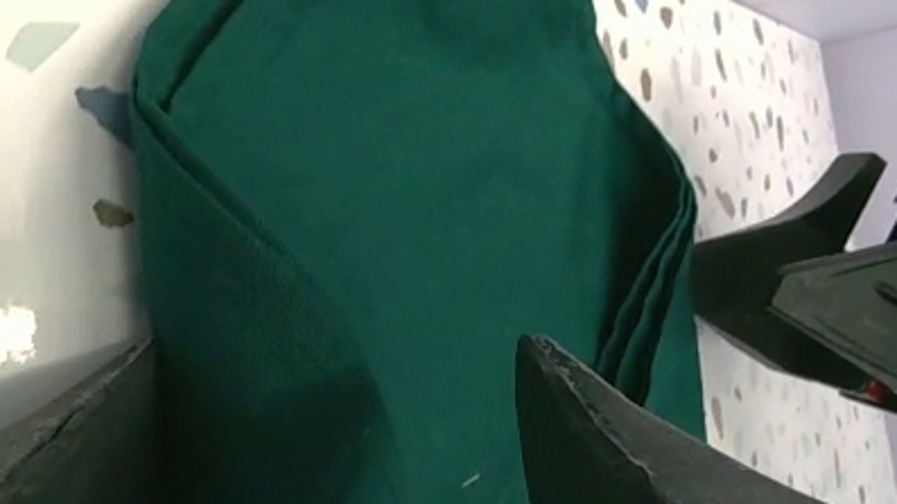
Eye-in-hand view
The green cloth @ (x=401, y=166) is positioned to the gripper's right.
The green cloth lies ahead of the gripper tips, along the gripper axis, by 67 mm.
